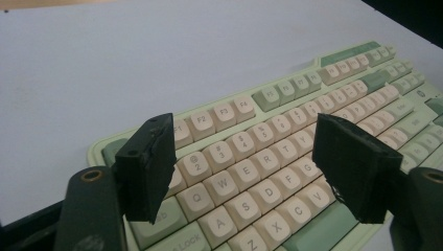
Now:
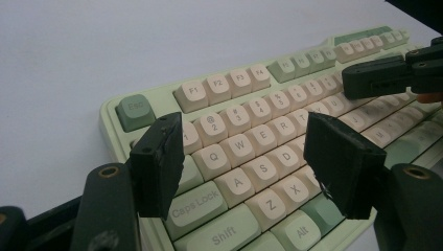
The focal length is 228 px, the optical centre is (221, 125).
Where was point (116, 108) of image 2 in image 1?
[102, 151]
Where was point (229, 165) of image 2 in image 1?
[213, 205]
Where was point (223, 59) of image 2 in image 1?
[211, 84]
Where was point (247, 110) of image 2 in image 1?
[230, 146]
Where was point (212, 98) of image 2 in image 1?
[196, 135]
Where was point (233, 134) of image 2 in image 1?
[217, 171]
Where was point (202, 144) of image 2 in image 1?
[186, 185]
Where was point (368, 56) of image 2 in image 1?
[354, 76]
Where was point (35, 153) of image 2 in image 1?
[26, 196]
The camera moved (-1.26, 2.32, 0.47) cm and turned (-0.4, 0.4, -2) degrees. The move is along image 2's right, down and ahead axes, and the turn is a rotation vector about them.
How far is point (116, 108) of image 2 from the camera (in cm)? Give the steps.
In image 1: (102, 151)
Lens distortion: small
Corrected for the turn = (102, 151) rotated by (0.4, -0.4, 2) degrees = (99, 145)
Disparity in y = 145 − 108 = 37 px
Pixels from centre = 145 − 125 = 20 px
Depth = (focal length × move down − pixels from centre × move ahead) ÷ disparity = (228 × 2.32 − 20 × 0.47) ÷ 37 = (528.96 − 9.4) ÷ 37 = 519.56 ÷ 37 = 14.0 cm
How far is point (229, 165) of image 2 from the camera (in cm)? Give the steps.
In image 1: (213, 205)
Lens distortion: small
Corrected for the turn = (213, 205) rotated by (0.4, -0.4, 2) degrees = (209, 203)
Disparity in y = 203 − 165 = 38 px
Pixels from centre = 203 − 125 = 78 px
Depth = (focal length × move down − pixels from centre × move ahead) ÷ disparity = (228 × 2.32 − 78 × 0.47) ÷ 38 = (528.96 − 36.66) ÷ 38 = 492.3 ÷ 38 = 13.0 cm
